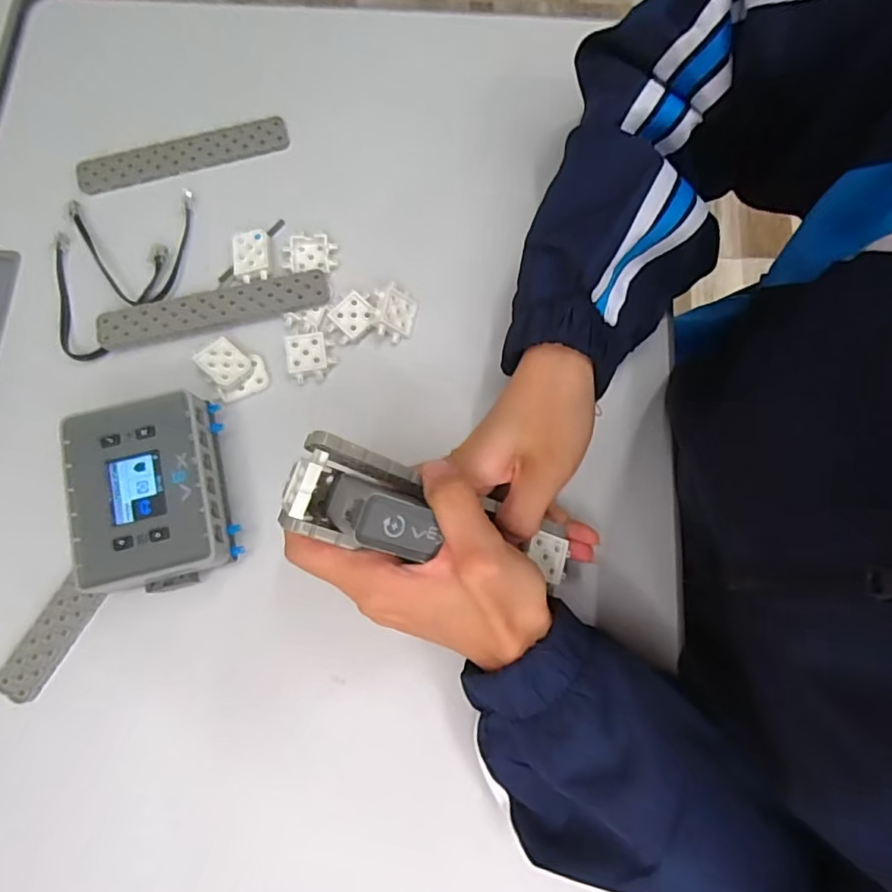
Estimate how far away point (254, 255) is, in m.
0.378
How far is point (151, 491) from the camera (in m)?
0.307
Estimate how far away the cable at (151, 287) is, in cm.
38.2
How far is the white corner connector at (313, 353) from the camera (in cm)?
36.6
